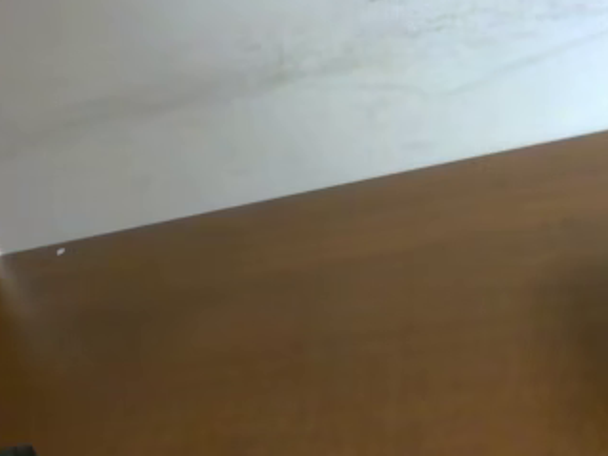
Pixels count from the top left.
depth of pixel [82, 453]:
38.6 cm
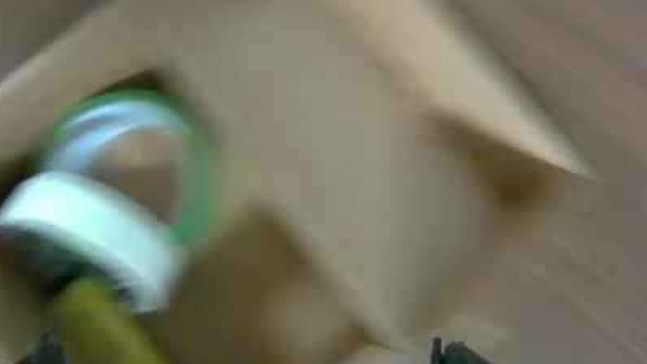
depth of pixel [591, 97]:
32.9 cm
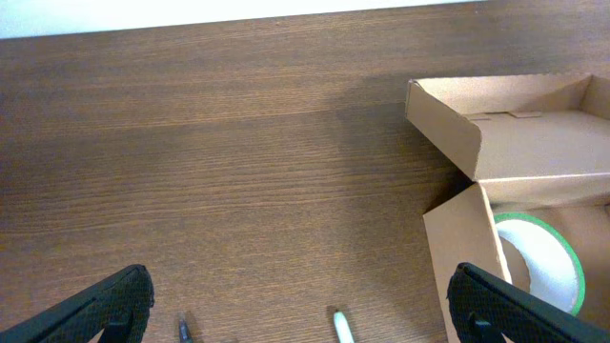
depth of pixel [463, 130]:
22.4 cm
